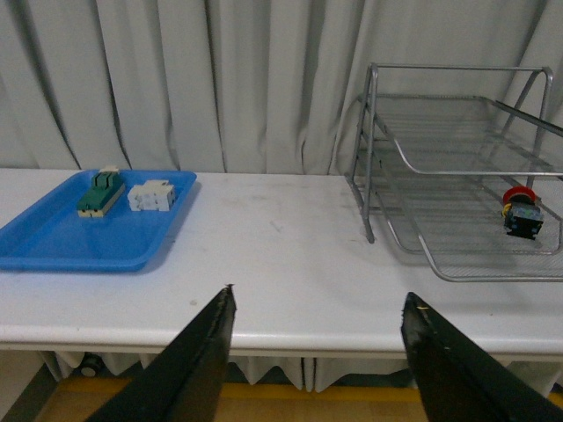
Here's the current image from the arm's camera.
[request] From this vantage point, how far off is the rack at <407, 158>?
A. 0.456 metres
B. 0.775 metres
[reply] A
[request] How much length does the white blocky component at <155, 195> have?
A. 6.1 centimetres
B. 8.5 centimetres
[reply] B
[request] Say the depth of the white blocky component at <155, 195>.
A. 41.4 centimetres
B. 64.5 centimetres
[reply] B
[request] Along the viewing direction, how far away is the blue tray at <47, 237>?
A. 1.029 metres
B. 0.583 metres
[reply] B
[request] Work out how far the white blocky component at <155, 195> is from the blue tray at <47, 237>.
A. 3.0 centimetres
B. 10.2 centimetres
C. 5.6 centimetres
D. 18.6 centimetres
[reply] D
